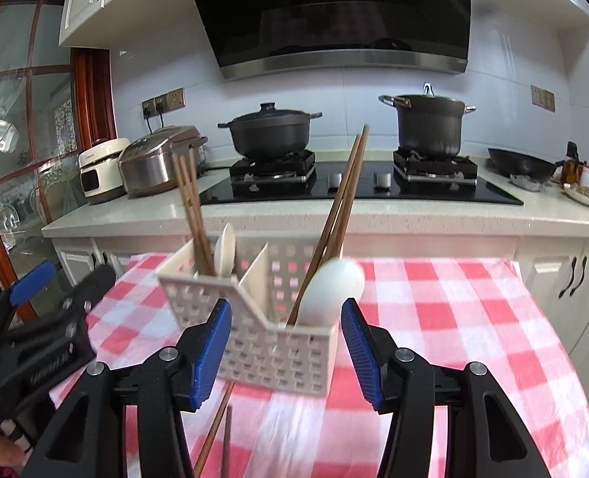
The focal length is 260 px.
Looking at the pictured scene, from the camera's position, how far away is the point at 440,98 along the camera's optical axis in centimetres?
48.5

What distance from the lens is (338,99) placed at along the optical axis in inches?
33.67

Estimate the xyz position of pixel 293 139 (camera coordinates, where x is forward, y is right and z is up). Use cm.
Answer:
(64.4, -0.2, 26.1)

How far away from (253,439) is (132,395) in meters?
0.18

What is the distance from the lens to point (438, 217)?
39.2 cm

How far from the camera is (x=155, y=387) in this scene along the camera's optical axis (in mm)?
62

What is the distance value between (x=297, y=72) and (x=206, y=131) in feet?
1.49

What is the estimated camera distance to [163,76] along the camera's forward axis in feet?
2.96

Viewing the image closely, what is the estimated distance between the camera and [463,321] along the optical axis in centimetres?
28.6

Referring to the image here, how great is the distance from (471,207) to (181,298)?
1.629 ft

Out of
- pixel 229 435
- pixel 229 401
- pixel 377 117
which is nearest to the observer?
pixel 229 435

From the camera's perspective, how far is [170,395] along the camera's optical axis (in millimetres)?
62

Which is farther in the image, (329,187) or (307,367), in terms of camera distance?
(329,187)

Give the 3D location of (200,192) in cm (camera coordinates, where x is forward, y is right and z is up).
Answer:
(68.3, -26.2, 13.3)

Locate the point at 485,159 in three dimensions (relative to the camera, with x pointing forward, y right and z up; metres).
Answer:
(0.800, 0.779, 0.324)

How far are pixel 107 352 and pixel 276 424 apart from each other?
269 mm

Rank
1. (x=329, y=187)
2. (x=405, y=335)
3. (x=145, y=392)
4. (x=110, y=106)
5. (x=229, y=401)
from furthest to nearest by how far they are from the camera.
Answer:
(x=110, y=106) → (x=329, y=187) → (x=405, y=335) → (x=229, y=401) → (x=145, y=392)

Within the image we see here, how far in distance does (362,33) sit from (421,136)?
41.8 cm

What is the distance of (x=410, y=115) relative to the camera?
558mm

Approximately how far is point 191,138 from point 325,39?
1.901ft

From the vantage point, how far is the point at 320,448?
172 mm

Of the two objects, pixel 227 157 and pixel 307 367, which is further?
pixel 227 157

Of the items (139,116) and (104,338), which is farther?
(139,116)
